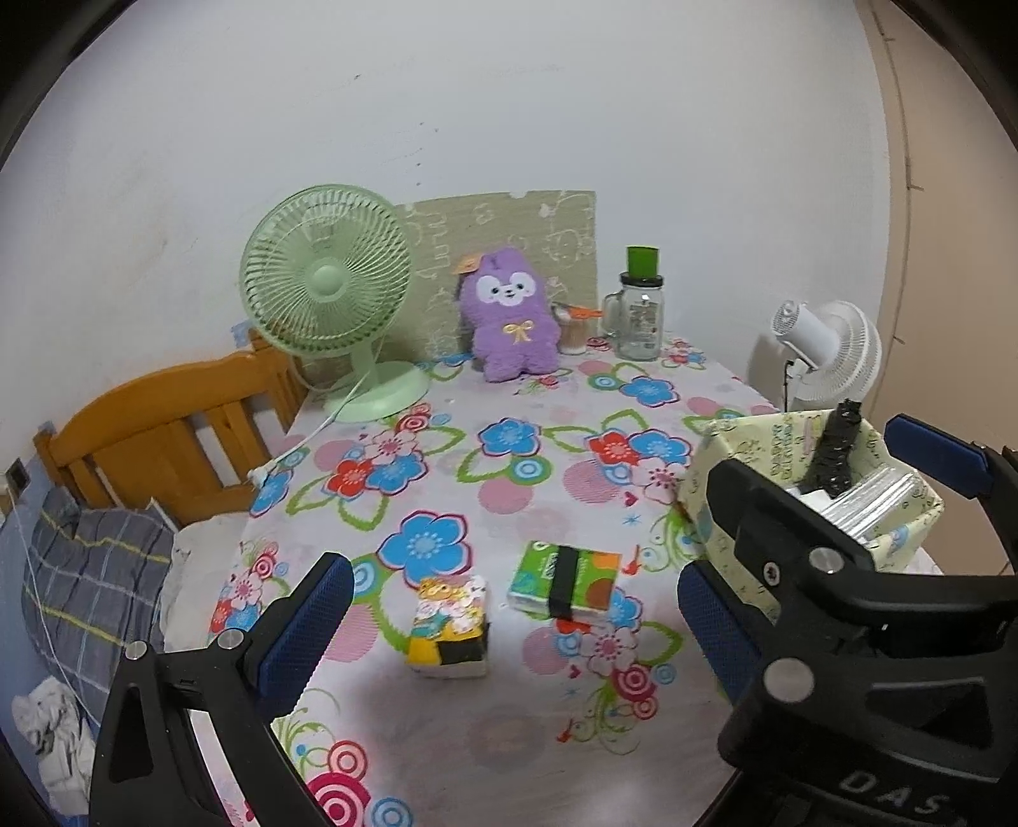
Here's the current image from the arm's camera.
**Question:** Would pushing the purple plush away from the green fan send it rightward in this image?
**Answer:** yes

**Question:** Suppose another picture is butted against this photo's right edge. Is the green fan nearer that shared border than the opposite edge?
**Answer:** no

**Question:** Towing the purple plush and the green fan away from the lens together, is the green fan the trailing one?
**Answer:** yes

